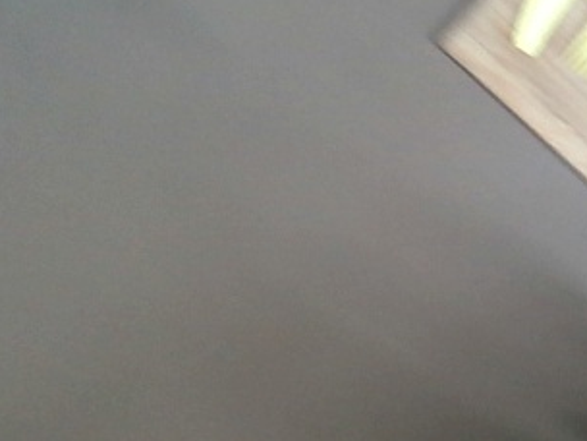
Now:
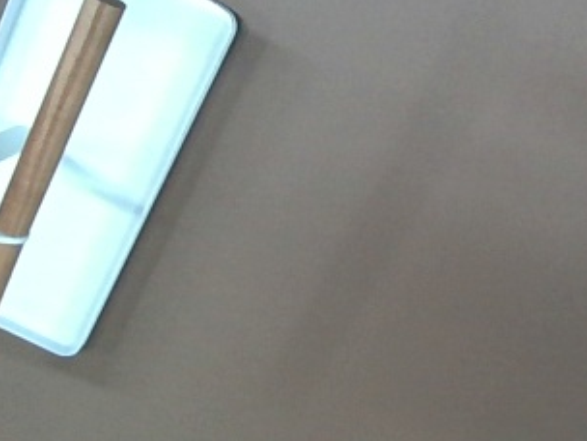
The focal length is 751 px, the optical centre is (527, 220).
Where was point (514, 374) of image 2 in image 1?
[120, 149]
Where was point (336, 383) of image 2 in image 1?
out of view
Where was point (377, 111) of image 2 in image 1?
out of view
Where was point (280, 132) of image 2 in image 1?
out of view
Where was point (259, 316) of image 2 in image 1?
out of view
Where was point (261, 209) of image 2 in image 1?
out of view
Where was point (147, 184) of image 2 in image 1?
out of view
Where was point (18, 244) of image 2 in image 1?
out of view
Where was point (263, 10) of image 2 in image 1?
out of view
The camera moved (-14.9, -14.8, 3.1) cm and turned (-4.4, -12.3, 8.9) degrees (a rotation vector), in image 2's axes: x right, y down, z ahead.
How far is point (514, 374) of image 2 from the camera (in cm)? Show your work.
Same point in image 1: (120, 149)
Lens distortion: small
Corrected for the turn = (120, 149) rotated by (4.4, 12.3, -8.9) degrees = (297, 146)
Parallax in y = 146 - 374 = -228 px
Pixels from centre = 146 - 220 = -74 px
Depth = (focal length * move down - pixels from centre * move ahead) / parallax = (751 * (-14.8) - (-74) * 3.1) / (-228) = (-11114.8 - (-229.4)) / (-228) = -10885.4 / (-228) = 47.7 cm
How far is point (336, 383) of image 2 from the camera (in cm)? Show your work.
Same point in image 1: out of view, so can't triangulate
Estimated depth ≈ 47.4 cm
